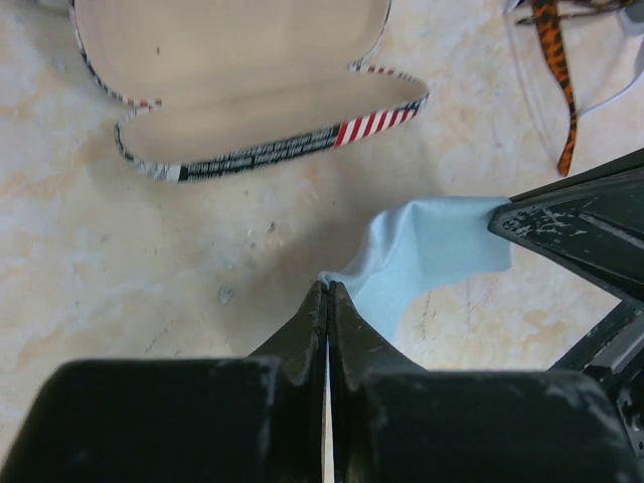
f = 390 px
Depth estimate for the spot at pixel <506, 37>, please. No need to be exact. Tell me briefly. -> I'd say 32 cm.
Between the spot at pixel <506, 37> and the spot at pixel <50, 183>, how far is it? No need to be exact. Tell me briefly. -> It's about 34 cm.
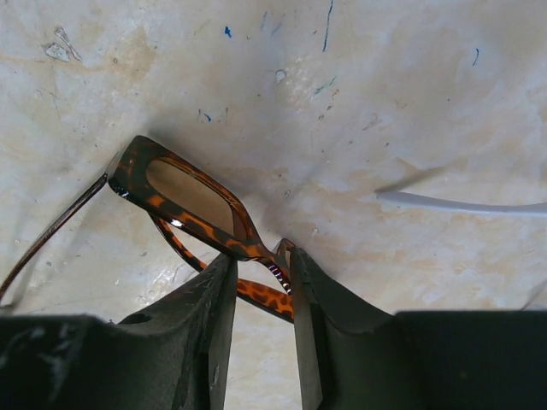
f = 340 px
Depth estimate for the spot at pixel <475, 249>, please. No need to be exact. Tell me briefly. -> I'd say 20 cm.
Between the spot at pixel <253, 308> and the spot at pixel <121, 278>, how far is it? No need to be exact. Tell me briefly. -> It's about 8 cm.
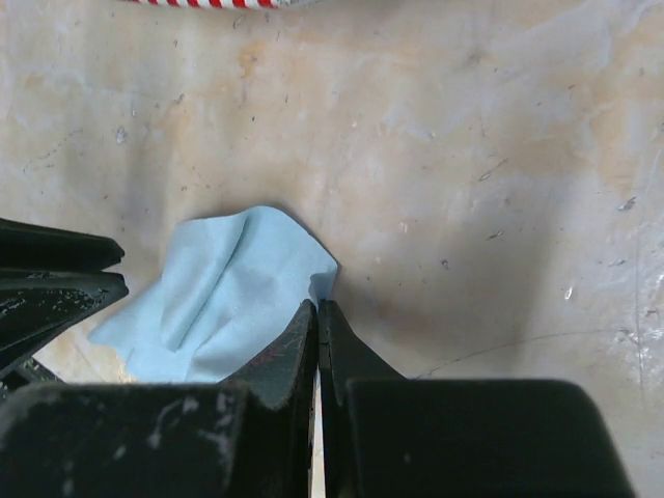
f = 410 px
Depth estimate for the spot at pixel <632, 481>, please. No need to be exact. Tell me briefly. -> I'd say 11 cm.
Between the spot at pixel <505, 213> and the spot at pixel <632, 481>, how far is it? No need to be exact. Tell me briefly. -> It's about 8 cm.
